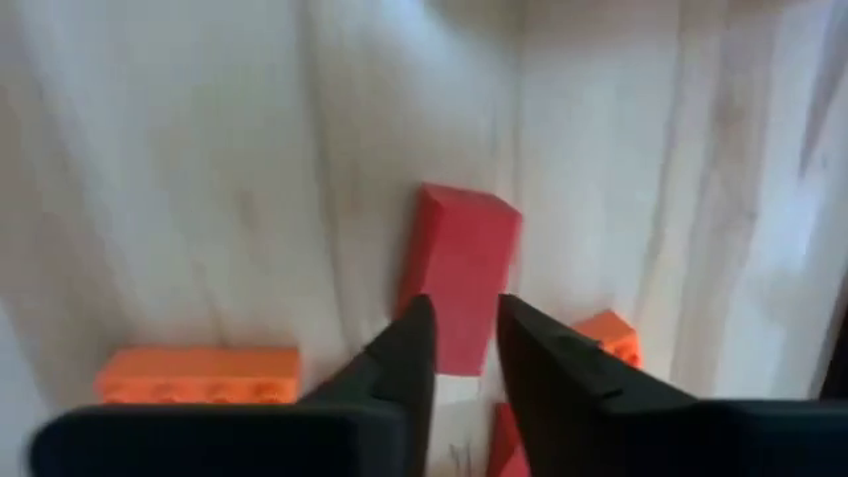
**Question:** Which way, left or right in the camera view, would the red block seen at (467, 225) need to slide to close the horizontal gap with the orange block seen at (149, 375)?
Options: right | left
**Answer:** left

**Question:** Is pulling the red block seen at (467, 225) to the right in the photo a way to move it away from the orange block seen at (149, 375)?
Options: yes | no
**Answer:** yes

